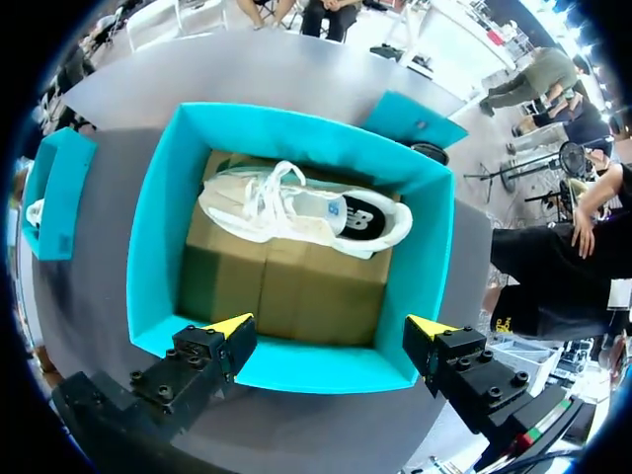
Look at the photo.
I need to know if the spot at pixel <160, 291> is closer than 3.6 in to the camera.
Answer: No
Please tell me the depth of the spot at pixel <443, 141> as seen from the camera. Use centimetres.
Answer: 78.8
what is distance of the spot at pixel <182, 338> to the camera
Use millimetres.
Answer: 64
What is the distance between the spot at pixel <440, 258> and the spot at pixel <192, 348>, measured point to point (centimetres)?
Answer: 26.4
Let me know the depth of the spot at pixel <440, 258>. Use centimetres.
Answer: 23.7
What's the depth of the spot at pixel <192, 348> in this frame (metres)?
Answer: 0.062
